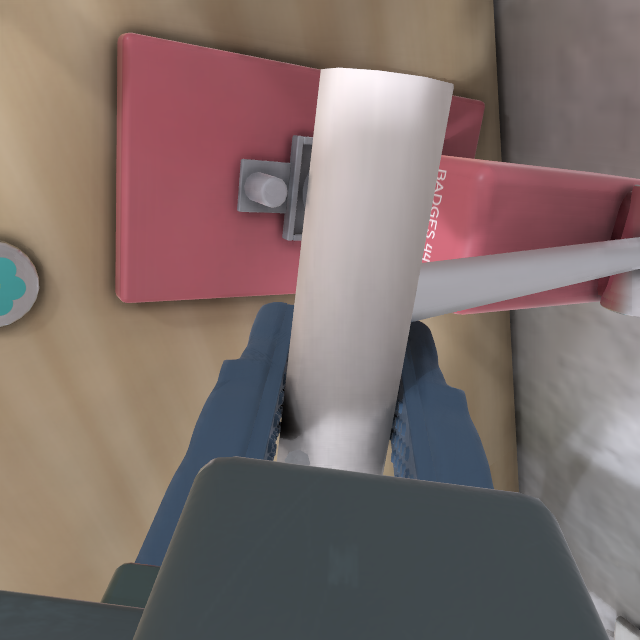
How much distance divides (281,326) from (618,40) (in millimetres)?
299

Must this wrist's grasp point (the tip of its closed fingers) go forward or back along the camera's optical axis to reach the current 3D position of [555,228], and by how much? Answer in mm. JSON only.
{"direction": "forward", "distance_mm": 68}

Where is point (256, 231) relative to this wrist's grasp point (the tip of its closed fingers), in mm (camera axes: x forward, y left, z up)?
(156, 43, 55)

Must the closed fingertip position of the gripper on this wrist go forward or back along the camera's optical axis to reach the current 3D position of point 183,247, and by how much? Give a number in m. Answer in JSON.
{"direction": "forward", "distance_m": 0.136}

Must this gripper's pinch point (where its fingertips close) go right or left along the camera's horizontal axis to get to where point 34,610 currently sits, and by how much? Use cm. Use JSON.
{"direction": "left", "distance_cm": 3.5}

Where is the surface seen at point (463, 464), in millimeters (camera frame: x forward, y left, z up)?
(104, -26, -26)

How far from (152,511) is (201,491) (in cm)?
35.6

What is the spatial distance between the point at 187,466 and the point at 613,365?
1.368ft

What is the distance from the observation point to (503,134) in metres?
0.425

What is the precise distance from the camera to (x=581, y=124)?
1.207ft

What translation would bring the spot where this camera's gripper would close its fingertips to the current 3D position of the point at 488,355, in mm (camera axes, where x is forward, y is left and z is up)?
(337, -143, -27)

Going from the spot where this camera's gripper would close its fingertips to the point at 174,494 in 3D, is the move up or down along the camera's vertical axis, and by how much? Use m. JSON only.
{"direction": "down", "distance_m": 0.022}

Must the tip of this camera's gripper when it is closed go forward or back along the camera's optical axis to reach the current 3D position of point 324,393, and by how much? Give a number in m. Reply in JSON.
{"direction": "back", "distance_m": 0.051}

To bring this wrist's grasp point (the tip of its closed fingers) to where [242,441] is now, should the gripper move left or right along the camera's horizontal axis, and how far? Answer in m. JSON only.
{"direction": "left", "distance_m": 0.020}

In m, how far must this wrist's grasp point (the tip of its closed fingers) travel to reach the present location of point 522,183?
0.103

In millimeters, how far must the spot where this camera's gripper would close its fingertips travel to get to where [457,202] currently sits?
83

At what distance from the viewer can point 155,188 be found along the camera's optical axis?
286 millimetres

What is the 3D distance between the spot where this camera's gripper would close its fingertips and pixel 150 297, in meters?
0.168

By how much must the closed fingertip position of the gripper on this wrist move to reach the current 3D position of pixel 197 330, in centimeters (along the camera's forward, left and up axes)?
(17.5, 8.0, -0.1)

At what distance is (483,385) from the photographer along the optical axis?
0.516 m
